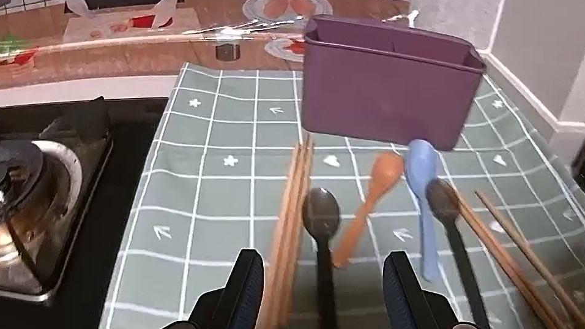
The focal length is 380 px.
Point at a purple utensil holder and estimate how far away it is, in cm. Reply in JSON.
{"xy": [375, 79], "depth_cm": 36.5}
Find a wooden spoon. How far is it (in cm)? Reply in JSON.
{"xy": [388, 165], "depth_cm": 36.6}
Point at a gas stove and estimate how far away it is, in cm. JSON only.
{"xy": [11, 204], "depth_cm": 23.5}
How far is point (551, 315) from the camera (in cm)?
24.5
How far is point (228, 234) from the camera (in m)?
0.294
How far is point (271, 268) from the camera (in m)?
0.269
